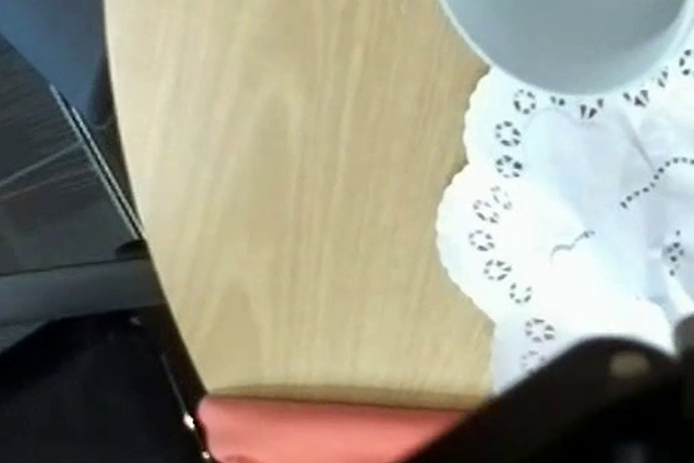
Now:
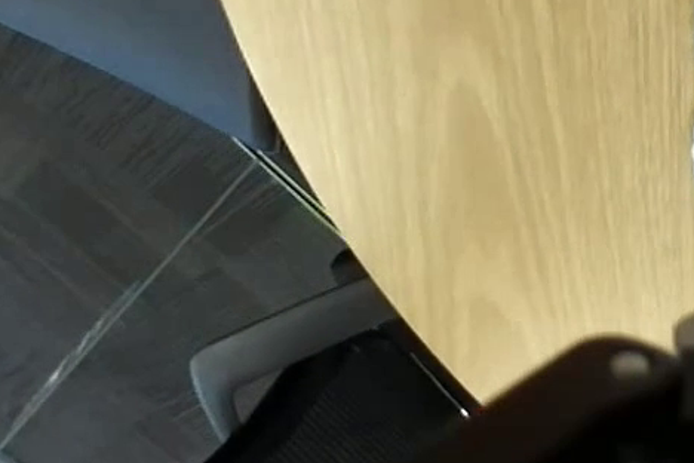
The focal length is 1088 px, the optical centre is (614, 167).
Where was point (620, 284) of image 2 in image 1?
[354, 308]
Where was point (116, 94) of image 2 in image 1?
out of view
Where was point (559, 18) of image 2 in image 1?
[369, 72]
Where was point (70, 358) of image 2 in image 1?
out of view
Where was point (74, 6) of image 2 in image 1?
out of view
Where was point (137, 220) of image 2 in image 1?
out of view
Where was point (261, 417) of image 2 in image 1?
out of view
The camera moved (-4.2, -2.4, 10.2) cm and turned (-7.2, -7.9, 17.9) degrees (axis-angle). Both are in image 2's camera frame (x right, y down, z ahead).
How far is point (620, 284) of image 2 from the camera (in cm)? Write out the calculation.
In image 1: (354, 308)
Lens distortion: small
Corrected for the turn = (354, 308) rotated by (7.2, 7.9, -17.9) degrees = (541, 219)
Shift in x = 541 - 620 = -79 px
Pixels from centre = 541 - 614 = -73 px
Depth = (focal length · move right - pixels from centre · move ahead) / shift = (1088 · (-4.2) - (-73) · 10.2) / (-79) = (-4569.6 - (-744.6)) / (-79) = -3825 / (-79) = 48.4 cm
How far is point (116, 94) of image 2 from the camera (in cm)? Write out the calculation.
In image 1: out of view, so can't triangulate
Estimated depth ≈ 177.3 cm
